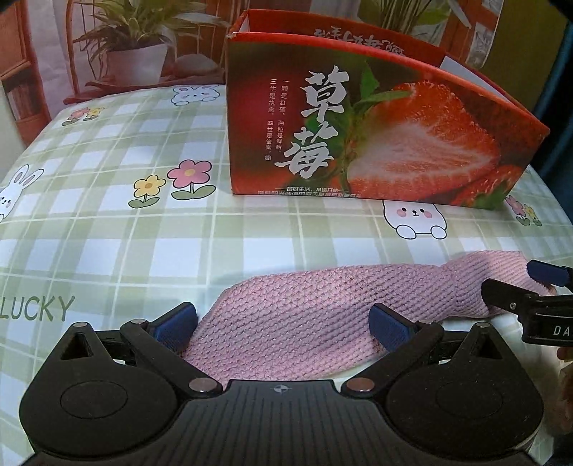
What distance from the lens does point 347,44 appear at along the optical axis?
0.118m

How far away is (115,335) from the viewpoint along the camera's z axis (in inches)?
3.27

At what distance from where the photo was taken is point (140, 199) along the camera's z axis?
20.0 cm

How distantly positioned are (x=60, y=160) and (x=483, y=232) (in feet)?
1.560

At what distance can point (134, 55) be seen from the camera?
0.360 metres

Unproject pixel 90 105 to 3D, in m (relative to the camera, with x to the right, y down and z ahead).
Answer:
(-0.312, -0.219, 0.314)

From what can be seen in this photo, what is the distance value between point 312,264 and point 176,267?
91mm

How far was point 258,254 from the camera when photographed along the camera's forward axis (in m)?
0.179

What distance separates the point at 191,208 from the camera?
0.198 m

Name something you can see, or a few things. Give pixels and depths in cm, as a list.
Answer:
- pink knitted cloth (304, 305): 13.9 cm
- potted plant (136, 47): 34.7 cm
- red strawberry-printed cardboard box (358, 136): 17.0 cm
- green plaid tablecloth (107, 222): 18.3 cm

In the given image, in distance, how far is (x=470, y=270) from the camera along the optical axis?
161mm

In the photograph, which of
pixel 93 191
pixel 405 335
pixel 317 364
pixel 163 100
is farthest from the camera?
pixel 163 100

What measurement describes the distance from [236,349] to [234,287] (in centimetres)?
3.4

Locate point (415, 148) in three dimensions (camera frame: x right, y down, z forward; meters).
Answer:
(0.101, -0.069, 0.177)

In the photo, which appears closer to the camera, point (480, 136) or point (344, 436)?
point (344, 436)

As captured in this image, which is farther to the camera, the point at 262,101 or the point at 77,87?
the point at 77,87

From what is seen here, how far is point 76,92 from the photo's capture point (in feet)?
1.358

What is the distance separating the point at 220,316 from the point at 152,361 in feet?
0.210
